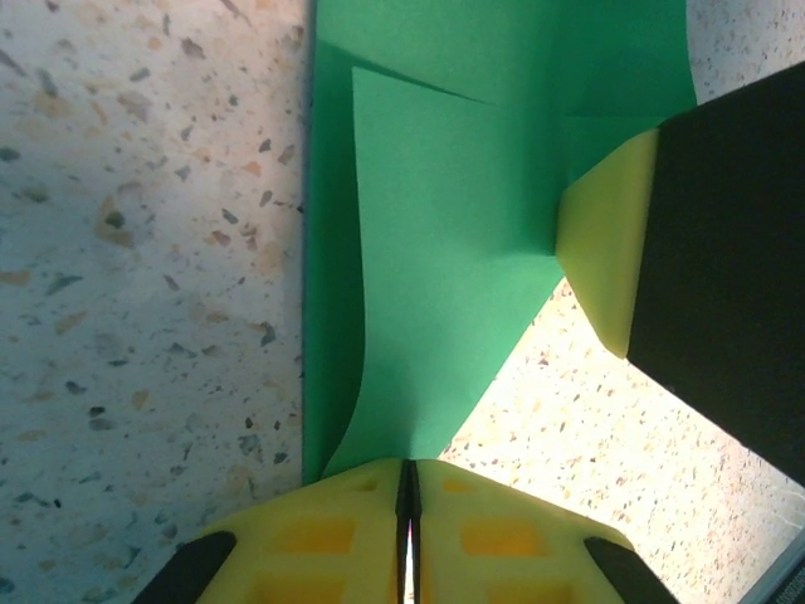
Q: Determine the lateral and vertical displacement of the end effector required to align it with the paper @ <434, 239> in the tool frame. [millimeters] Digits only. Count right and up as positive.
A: 4, 43
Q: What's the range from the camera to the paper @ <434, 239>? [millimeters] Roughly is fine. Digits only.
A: 88
